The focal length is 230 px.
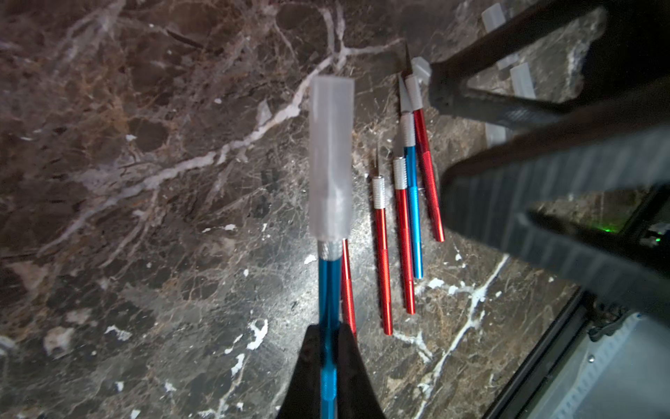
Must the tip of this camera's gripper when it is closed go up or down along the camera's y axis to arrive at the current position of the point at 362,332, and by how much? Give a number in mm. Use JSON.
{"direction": "down", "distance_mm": 43}

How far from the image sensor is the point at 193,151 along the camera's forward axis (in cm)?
13.1

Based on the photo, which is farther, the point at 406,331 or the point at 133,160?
the point at 406,331

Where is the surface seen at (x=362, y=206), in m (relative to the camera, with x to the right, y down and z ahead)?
(0.024, 0.002, 0.166)

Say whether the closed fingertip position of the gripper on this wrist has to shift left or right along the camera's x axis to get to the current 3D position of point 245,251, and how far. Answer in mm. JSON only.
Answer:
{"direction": "left", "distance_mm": 52}

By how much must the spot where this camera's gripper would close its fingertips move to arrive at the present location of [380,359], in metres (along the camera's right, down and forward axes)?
(0.042, 0.068, 0.096)

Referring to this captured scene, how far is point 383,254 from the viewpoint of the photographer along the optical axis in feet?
0.56

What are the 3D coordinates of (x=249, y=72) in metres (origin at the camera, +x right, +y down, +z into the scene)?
(-0.045, -0.069, 0.133)

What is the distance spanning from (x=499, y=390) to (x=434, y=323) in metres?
0.13

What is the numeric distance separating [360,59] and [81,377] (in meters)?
0.24

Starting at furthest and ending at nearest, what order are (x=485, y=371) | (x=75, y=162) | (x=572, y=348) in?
(x=572, y=348) > (x=485, y=371) > (x=75, y=162)

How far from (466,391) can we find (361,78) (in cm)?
28.3

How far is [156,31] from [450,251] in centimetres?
23.6

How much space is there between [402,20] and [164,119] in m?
0.16

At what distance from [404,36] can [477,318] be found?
231 mm

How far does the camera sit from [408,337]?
196mm

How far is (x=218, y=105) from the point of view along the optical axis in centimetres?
13.1

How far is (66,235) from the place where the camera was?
0.390 ft

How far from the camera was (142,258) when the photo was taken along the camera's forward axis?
131mm

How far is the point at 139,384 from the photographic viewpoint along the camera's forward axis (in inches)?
5.50

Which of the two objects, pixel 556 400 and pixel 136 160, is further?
pixel 556 400

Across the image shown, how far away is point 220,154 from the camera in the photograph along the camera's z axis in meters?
0.14

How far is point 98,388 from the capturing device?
13.4 centimetres

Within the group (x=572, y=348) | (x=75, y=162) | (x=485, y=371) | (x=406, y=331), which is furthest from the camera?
(x=572, y=348)

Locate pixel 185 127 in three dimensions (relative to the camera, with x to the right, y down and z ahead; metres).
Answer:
(-0.078, -0.039, 0.128)

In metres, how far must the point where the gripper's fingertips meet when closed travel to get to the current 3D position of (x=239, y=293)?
0.08
